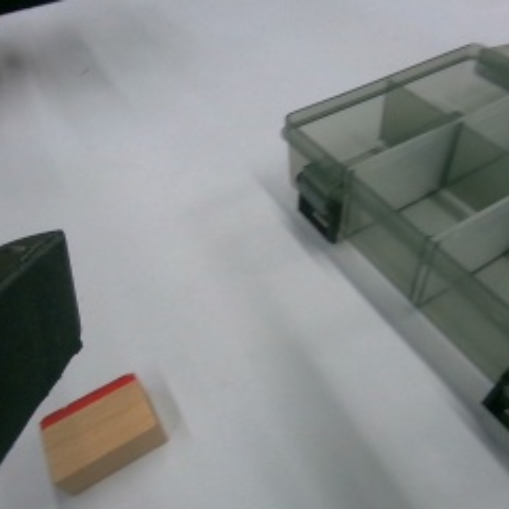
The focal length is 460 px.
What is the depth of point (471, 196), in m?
0.223
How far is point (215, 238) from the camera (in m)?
0.226
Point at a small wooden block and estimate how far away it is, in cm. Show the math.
Pixel: (100, 431)
Edge pixels: (79, 398), (117, 470)
Apparent size = √((117 - 79)² + (470 - 398)²) = 81 px
Physical size ≈ 2.7 cm
Depth = focal length × physical size / apparent size = 460 × 2.7 / 81 = 15.3 cm
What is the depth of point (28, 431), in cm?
17.0
